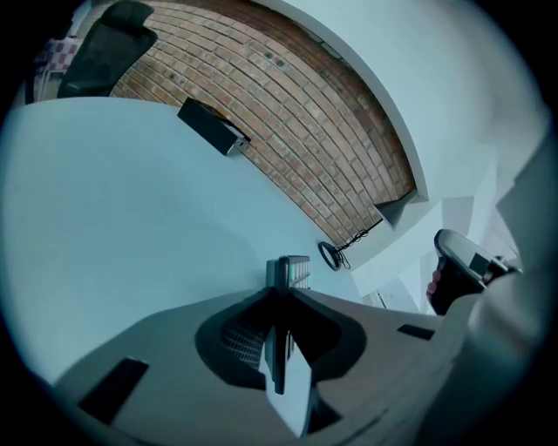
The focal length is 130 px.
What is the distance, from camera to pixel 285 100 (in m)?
0.450

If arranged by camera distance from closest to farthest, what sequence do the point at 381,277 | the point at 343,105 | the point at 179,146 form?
the point at 179,146 → the point at 343,105 → the point at 381,277

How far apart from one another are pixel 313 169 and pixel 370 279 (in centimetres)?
80.6

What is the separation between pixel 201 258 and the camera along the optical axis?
0.487ft

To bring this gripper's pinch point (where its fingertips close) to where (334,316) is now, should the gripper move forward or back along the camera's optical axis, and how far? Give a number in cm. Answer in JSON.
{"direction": "back", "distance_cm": 5.6}

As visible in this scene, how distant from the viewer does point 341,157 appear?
1.867 feet

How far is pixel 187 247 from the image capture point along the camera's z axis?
0.466 ft

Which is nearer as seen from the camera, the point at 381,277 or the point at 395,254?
the point at 395,254

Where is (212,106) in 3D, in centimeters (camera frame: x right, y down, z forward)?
(-31.0, -52.6, 45.2)

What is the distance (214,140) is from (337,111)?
53.7 cm

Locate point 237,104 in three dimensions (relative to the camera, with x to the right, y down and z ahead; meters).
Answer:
(-0.186, -0.519, 0.455)

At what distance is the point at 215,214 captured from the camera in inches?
8.45

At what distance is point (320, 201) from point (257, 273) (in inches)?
22.95

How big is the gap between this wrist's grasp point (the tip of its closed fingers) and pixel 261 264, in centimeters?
12.1

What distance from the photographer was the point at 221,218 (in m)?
0.221

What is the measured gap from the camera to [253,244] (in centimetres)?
24.1

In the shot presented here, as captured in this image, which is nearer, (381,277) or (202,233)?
(202,233)

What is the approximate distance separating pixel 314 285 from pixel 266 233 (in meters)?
0.178

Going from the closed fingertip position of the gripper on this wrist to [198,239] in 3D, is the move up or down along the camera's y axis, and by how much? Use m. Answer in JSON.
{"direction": "up", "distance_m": 0.027}

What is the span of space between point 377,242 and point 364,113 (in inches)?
28.03

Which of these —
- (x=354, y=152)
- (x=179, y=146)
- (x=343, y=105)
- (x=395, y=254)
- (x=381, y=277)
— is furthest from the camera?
(x=381, y=277)

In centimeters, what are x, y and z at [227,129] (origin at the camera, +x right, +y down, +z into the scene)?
(-16.7, -29.1, 35.3)

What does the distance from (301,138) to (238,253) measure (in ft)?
1.854

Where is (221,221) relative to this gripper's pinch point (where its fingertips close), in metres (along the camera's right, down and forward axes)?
(-0.108, -0.051, 0.105)

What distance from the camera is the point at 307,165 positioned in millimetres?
596

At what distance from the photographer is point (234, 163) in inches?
16.64

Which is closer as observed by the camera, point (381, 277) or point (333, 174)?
point (333, 174)
